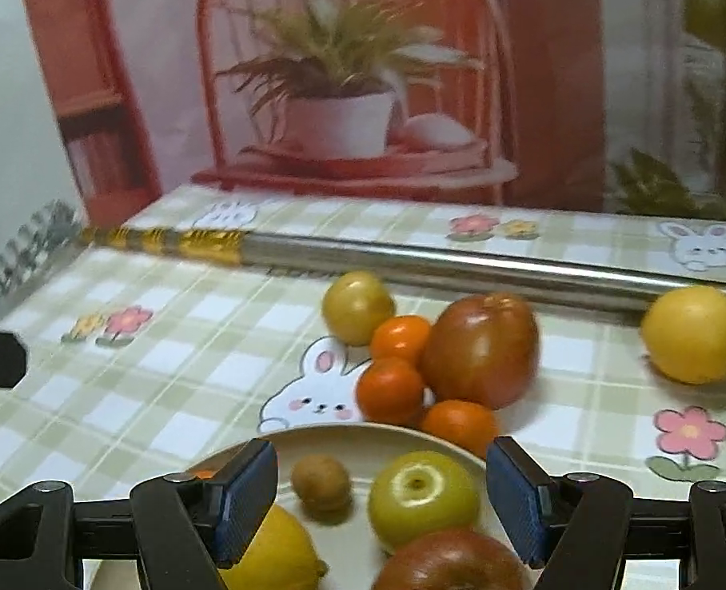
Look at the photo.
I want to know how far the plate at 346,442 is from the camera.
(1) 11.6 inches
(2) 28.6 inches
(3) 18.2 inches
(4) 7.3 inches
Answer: (1)
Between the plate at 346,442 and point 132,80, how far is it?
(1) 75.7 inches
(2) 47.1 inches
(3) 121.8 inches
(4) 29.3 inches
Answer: (4)
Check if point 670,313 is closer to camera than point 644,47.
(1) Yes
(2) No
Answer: (1)
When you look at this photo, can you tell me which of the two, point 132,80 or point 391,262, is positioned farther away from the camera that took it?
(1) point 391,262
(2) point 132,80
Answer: (2)
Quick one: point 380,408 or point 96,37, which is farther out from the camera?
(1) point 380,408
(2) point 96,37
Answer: (2)
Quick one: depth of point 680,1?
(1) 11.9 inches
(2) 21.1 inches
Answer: (2)
